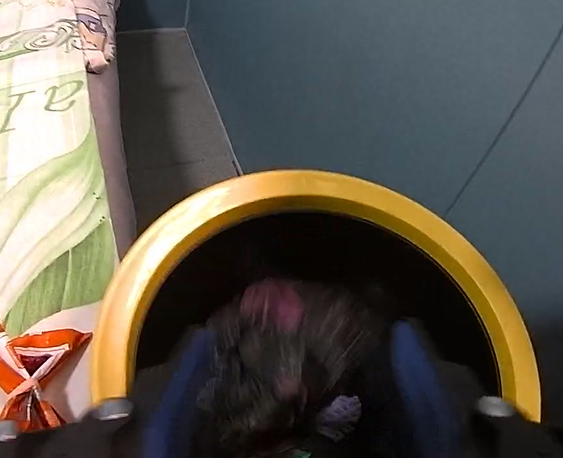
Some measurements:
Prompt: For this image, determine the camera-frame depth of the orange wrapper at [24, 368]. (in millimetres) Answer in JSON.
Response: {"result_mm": 187}

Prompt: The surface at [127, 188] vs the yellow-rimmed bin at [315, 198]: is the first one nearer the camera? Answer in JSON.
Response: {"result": false}

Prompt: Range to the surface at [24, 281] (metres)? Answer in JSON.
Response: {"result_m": 0.25}

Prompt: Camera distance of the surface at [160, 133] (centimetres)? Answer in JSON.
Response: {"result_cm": 109}

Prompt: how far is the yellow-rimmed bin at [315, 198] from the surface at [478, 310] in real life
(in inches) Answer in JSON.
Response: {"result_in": 6}

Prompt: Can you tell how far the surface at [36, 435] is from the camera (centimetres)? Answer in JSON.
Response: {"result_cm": 7}

